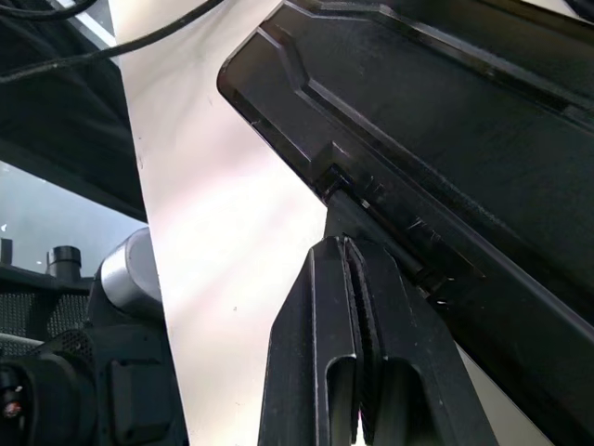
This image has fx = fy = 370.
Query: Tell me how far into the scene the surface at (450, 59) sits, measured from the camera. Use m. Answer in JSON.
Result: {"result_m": 0.09}
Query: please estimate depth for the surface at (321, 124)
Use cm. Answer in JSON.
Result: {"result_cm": 10}
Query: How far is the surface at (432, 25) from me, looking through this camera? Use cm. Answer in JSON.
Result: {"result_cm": 10}
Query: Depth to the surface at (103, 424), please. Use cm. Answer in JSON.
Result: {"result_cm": 25}
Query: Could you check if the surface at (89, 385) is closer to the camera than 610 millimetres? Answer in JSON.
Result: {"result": true}
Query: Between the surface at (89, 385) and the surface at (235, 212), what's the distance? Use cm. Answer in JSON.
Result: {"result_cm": 18}
